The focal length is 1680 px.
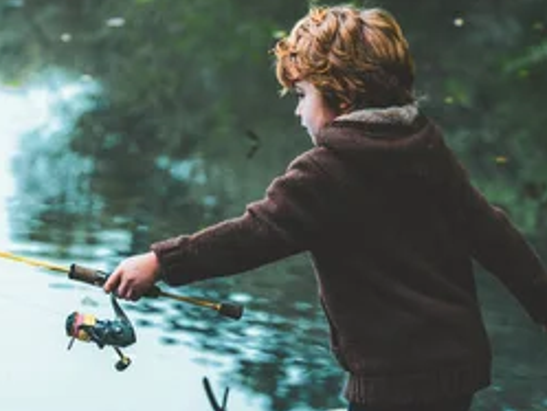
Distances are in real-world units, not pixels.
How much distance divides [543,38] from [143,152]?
3.90 metres

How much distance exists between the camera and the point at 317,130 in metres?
3.53

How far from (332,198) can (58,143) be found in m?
5.93

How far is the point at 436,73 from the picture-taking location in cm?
1082

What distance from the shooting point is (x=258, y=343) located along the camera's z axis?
6121 millimetres

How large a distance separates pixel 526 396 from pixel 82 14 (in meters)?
8.01

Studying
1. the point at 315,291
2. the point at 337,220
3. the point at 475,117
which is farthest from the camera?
the point at 475,117

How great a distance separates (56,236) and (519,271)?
3.95m

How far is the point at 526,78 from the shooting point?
10.7m

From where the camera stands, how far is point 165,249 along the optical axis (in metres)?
3.47

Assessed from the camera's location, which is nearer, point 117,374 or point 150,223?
point 117,374

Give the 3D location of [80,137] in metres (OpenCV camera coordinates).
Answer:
(-1.07, -0.38, 9.30)

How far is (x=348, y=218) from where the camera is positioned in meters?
3.40

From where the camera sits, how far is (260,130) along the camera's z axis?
9463 mm

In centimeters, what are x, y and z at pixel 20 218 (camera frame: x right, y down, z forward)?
(-116, 6, 765)

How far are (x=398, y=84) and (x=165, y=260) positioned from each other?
2.00 ft

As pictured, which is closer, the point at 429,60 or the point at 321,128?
the point at 321,128

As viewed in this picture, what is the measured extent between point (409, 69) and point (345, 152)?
27 centimetres

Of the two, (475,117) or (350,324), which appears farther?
(475,117)

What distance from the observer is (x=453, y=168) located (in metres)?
3.52

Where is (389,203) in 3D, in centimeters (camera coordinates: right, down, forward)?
(24, 0, 344)

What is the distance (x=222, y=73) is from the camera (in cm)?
1093

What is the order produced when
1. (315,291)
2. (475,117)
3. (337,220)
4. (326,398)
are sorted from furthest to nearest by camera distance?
1. (475,117)
2. (315,291)
3. (326,398)
4. (337,220)
